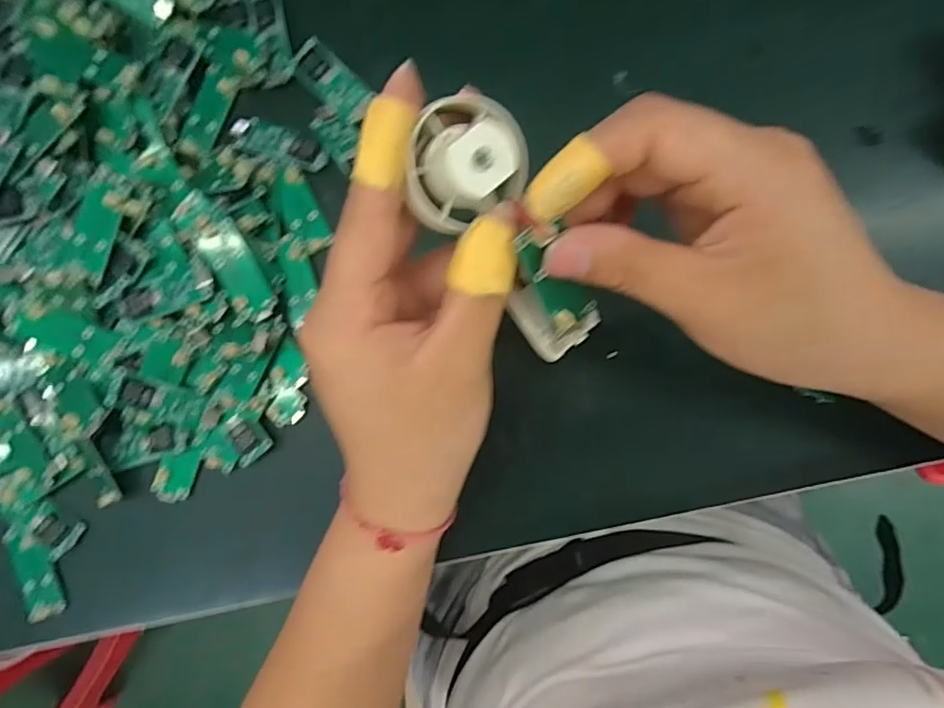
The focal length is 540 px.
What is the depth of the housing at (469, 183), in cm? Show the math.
Opposite edges: (440, 98), (554, 363)
Physical size ≈ 9.3 cm
Apparent size = sqrt((554 - 440)^2 + (363 - 98)^2) = 288 px
Depth = focal length * physical size / apparent size = 540 * 9.3 / 288 = 17.4 cm
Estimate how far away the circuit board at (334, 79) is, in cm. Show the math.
Opposite edges: (298, 50), (364, 113)
Physical size ≈ 4.7 cm
Apparent size = sqrt((364 - 298)^2 + (113 - 50)^2) = 91 px
Depth = focal length * physical size / apparent size = 540 * 4.7 / 91 = 27.9 cm
